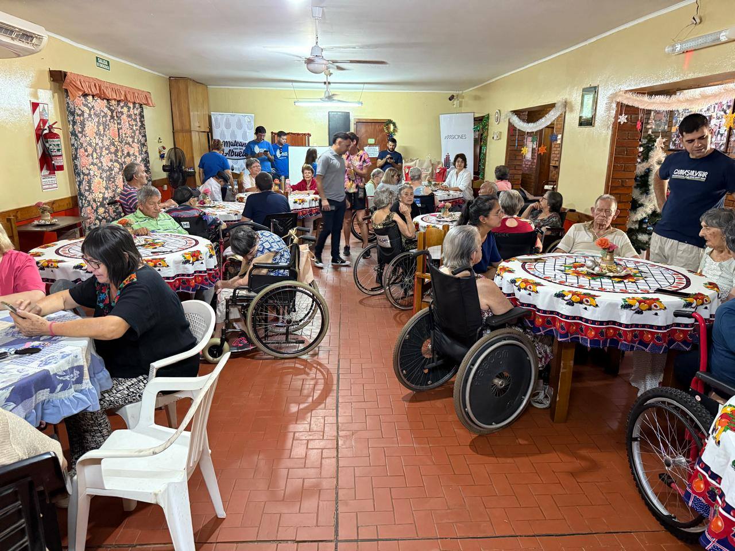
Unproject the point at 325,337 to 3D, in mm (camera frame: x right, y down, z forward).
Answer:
(-361, 535, 4211)

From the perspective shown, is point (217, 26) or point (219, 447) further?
point (217, 26)

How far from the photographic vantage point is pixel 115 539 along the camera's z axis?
205 centimetres

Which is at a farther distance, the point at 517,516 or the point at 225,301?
the point at 225,301

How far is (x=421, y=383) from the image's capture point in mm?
3133

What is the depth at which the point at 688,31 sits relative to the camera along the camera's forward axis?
4.42 m

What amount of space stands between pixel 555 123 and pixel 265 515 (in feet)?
31.3

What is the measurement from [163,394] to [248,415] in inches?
32.4

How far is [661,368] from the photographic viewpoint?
3033mm

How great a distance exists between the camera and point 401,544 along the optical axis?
2043 millimetres

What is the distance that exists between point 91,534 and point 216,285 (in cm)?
206

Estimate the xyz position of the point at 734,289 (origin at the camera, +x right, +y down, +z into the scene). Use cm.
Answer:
(204, 8, 270)

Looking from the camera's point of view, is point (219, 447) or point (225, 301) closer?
point (219, 447)

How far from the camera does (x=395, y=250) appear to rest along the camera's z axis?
189 inches

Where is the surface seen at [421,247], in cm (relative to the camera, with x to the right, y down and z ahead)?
(47, -24, 418)

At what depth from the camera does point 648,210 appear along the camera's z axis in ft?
19.2

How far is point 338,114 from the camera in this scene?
1263cm

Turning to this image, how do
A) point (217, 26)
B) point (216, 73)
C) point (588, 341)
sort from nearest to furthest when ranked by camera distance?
point (588, 341)
point (217, 26)
point (216, 73)

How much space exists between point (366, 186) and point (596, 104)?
3690 millimetres

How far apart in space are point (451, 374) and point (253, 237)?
69.0 inches

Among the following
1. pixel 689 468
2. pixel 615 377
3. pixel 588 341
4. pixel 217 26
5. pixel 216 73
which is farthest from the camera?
pixel 216 73

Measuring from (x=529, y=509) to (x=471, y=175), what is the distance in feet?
21.3

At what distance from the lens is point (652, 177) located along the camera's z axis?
5.70 meters
